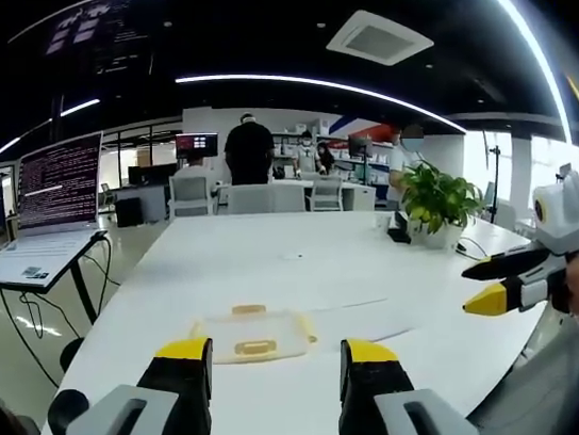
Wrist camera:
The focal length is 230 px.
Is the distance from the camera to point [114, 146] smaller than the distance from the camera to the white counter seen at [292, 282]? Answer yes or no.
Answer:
No.
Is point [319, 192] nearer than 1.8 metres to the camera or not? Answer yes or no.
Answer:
No.
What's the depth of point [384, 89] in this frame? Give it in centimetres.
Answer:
~413.7 centimetres.
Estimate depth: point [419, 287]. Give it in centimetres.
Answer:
~48.3 centimetres.
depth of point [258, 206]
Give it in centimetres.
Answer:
~127.8 centimetres.
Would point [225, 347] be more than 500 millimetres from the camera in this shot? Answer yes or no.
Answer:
No.
